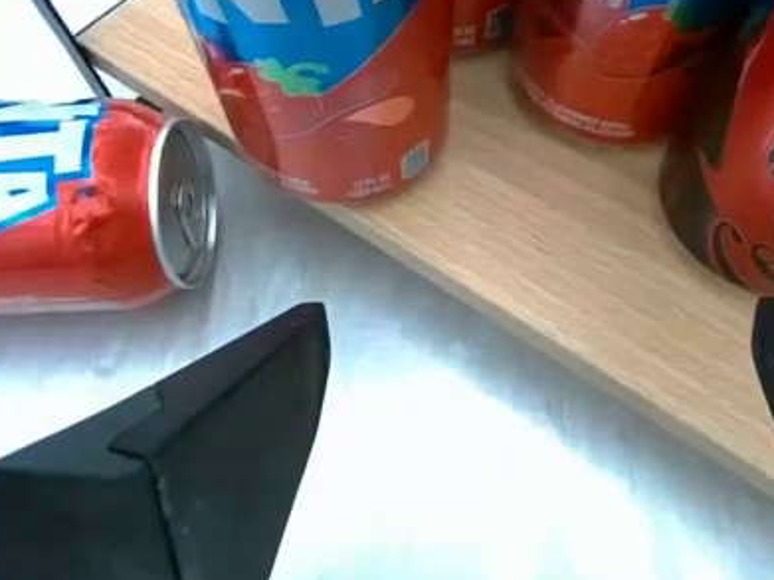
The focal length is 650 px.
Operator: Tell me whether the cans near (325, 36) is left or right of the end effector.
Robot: Left, judging by the image.
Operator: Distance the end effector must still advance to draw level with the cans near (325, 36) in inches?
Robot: Close to 1.6 inches.
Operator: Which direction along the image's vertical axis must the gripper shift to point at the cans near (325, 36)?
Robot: Go up to aim at the cans near (325, 36).
